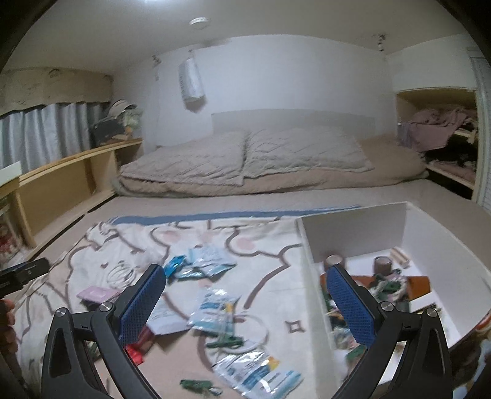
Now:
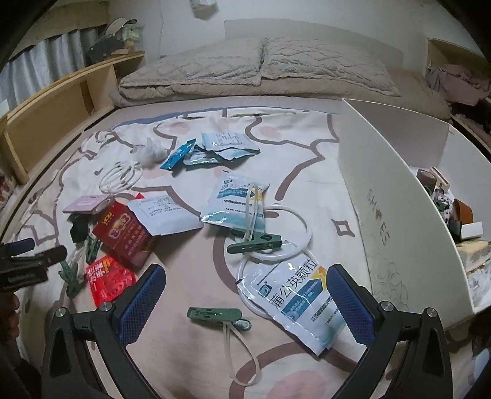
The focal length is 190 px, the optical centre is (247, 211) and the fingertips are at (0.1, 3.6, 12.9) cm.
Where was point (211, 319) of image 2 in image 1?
[195, 386]
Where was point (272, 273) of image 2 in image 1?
[236, 361]
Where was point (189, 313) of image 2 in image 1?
[181, 382]
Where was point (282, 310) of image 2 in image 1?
[241, 383]
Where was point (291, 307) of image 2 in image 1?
[248, 381]
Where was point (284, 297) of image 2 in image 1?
[243, 375]
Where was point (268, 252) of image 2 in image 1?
[235, 347]
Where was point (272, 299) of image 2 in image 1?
[235, 376]
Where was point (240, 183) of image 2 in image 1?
[216, 297]
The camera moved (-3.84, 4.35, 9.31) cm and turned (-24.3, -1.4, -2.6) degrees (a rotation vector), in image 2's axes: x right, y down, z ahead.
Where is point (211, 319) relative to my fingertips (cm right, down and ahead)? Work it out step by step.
Same point in image 1: (195, 386)
Lens distortion: too large to triangulate
Estimated depth ≈ 12.6 cm
Right of the camera ≈ -2.7 cm
Down from the camera ≈ 8.2 cm
From the fingertips = (right, down, depth) - fingertips = (-2.7, 8.2, 12.6) - (0.1, 3.6, 12.9) = (-2.8, 4.6, -0.3) cm
If I closed now, would that point be between the fingertips? no
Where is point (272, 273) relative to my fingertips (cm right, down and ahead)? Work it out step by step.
Same point in image 1: (236, 361)
Lens distortion: too large to triangulate
Estimated depth ≈ 16.2 cm
Right of the camera ≈ 2.2 cm
Down from the camera ≈ 5.5 cm
From the fingertips = (right, down, depth) - fingertips = (2.2, 5.5, 16.2) - (0.1, 3.6, 12.9) = (2.1, 1.9, 3.3) cm
If I closed now, would that point be between the fingertips? no
